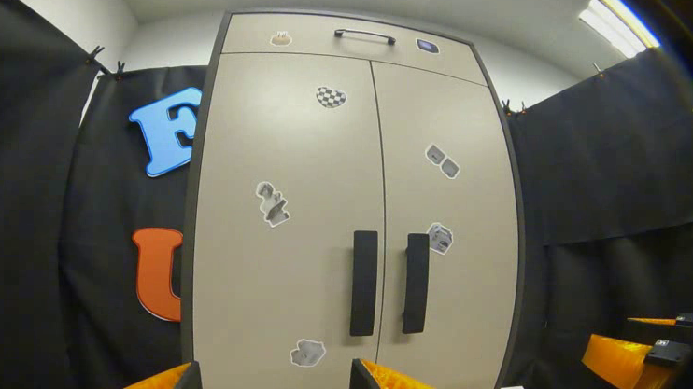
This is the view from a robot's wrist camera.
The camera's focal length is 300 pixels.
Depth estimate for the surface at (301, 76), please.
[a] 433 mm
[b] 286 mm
a
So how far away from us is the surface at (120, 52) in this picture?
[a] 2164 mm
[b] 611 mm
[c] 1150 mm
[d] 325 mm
c
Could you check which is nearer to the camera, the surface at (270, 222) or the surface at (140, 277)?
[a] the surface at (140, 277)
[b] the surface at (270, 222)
b
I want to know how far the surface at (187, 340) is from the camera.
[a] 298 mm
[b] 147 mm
a
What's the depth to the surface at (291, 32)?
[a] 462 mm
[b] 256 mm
a
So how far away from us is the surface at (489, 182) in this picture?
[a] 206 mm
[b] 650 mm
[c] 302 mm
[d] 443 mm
d
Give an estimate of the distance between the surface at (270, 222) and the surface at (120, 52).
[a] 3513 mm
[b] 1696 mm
b
